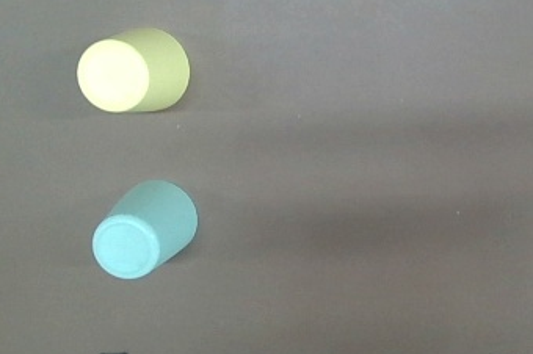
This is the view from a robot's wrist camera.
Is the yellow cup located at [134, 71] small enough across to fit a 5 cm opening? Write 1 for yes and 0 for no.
0

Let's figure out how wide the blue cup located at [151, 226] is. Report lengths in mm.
My estimate is 64 mm.

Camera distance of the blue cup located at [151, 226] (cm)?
Approximately 50.0 cm.

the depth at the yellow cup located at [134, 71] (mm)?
I'd estimate 468 mm.

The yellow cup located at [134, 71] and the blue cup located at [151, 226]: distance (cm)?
~12.8 cm

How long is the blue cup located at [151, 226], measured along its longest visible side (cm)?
I'd say 10.1 cm.

